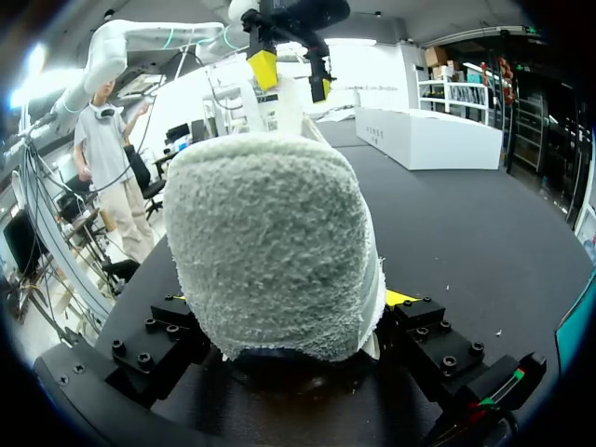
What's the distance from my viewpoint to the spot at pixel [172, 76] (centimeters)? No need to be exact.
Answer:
About 301 centimeters from the camera.
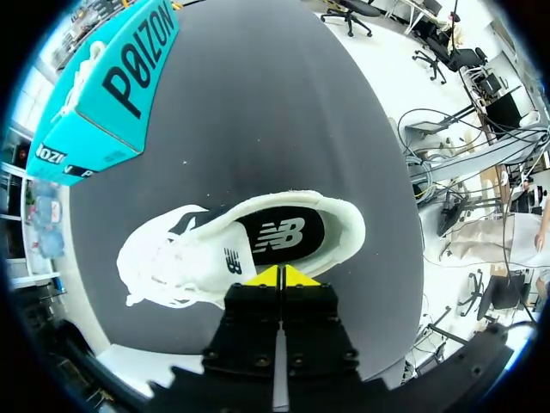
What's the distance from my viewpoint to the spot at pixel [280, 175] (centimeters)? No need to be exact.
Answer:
About 24 centimeters from the camera.
